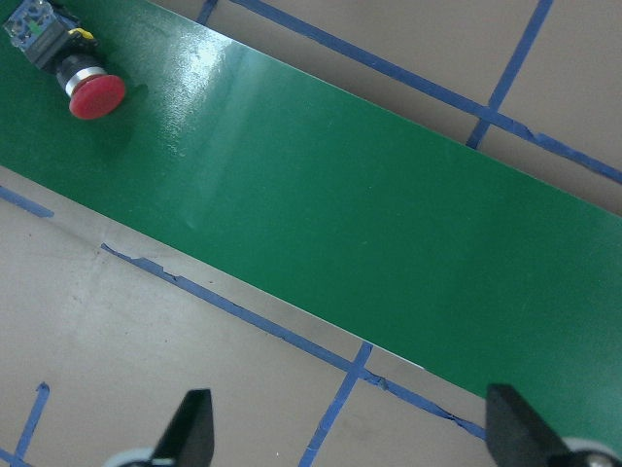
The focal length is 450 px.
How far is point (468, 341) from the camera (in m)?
0.312
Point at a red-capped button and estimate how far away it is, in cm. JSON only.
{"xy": [100, 94], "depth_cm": 29.8}
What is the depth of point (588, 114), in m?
0.354
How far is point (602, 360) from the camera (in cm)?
30.6
